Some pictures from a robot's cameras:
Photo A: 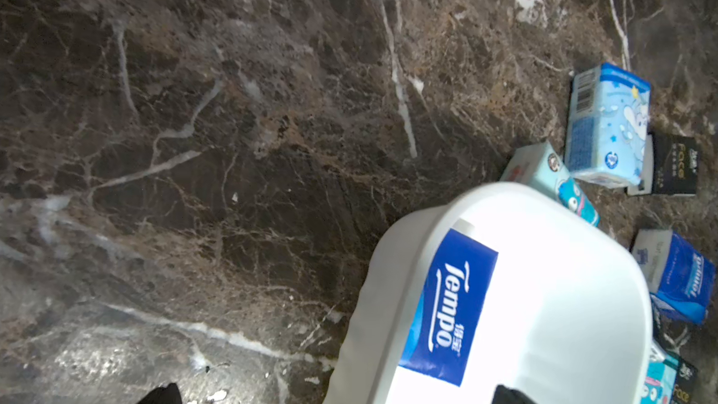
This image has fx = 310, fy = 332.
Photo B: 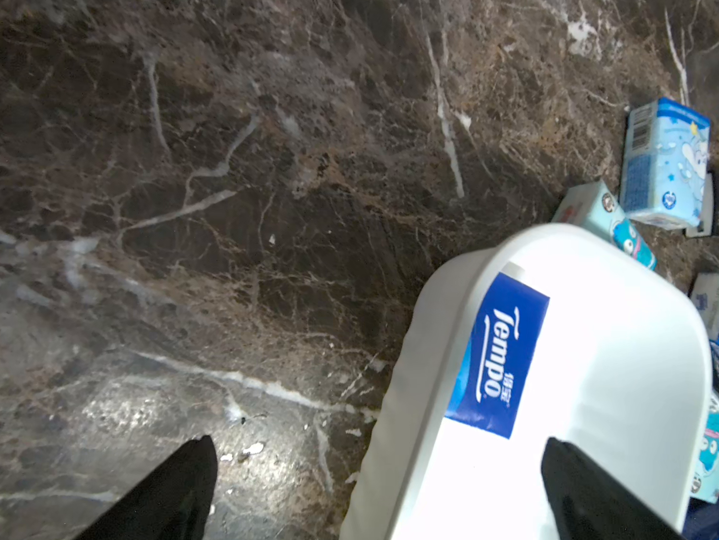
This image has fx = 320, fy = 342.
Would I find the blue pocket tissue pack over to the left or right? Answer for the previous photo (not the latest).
Right.
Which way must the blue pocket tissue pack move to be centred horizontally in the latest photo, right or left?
Left.
